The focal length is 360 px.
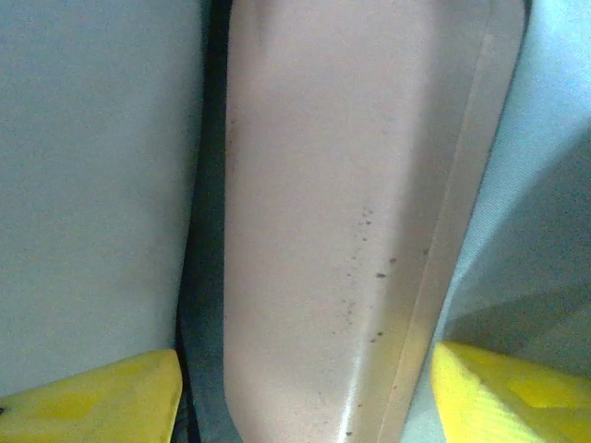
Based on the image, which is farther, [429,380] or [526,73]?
[429,380]

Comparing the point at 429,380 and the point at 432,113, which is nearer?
the point at 432,113

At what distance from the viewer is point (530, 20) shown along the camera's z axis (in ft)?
0.217

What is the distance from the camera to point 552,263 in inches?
2.75

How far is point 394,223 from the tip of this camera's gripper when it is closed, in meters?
0.045

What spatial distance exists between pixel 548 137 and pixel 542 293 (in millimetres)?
31

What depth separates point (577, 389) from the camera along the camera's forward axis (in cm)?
6.5

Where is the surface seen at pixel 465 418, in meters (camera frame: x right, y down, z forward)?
(0.035, 0.042, 0.075)

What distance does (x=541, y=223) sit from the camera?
7.0 cm

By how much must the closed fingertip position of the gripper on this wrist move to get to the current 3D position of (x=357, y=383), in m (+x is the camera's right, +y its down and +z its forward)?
(0.012, 0.002, -0.008)

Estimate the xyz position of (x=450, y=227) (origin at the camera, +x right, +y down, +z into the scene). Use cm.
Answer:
(3.2, 0.1, 7.6)

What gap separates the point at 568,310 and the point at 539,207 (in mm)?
21

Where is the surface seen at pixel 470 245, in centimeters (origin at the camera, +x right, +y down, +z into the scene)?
(3.8, 0.5, 7.9)

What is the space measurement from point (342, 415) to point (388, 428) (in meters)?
0.015

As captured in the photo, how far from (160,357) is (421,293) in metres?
0.062

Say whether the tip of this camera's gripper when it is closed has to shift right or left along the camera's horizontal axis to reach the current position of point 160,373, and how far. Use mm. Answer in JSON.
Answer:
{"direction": "left", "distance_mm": 33}

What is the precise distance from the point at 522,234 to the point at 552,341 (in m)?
0.023

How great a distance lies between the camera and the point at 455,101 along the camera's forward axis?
0.217 ft

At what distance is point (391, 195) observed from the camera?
0.072m

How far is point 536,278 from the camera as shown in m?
0.072

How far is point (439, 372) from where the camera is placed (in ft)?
0.287

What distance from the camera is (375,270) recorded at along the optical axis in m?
0.077

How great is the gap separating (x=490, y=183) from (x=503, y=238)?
0.039 ft
